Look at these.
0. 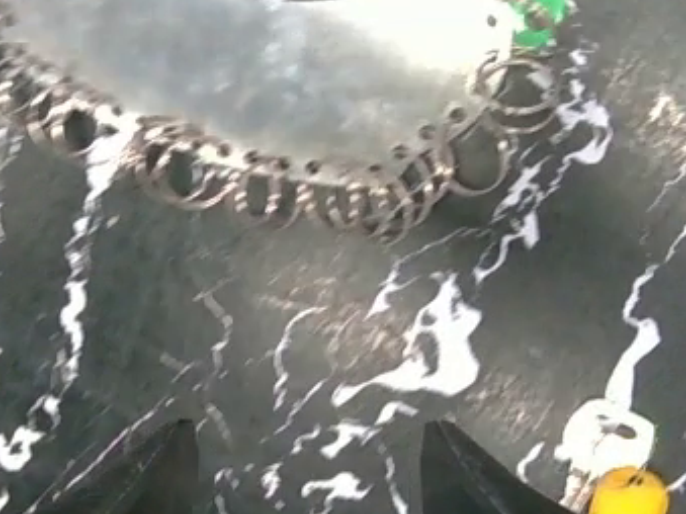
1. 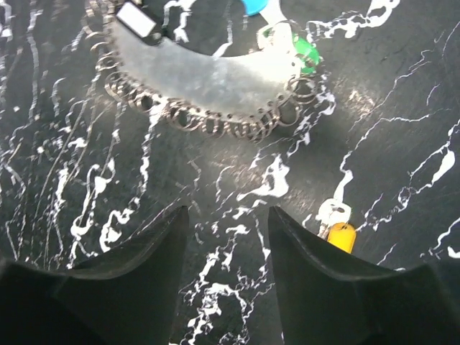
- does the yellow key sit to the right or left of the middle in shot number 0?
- Right
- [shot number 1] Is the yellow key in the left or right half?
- Right
